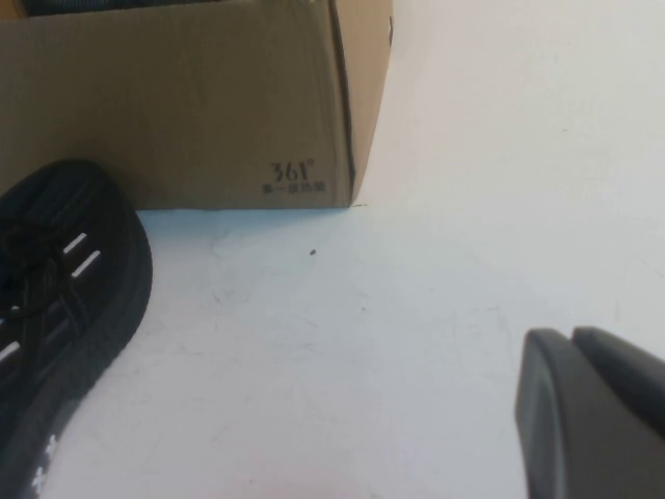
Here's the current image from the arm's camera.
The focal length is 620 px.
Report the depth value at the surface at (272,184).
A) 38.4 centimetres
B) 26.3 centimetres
A)
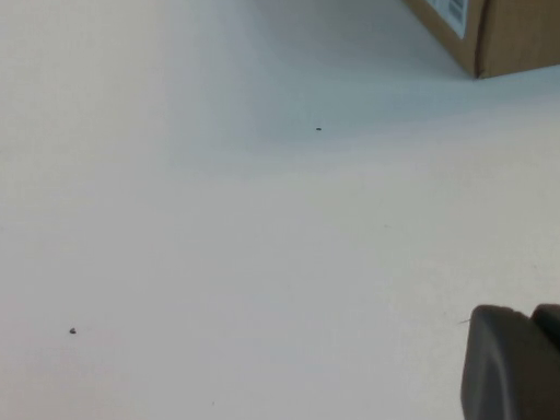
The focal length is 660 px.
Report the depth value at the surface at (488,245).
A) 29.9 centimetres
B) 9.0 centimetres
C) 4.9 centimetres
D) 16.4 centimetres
A)
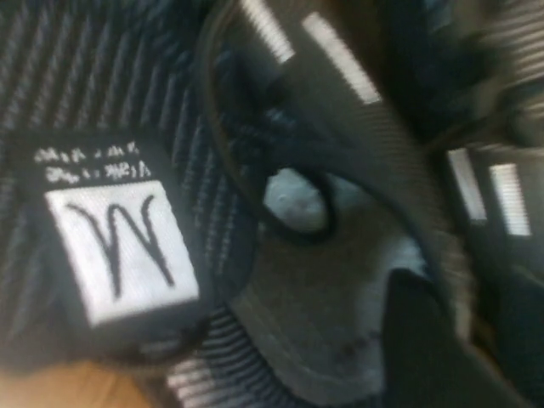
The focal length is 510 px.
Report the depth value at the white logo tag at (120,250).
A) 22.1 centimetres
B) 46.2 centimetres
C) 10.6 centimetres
C)
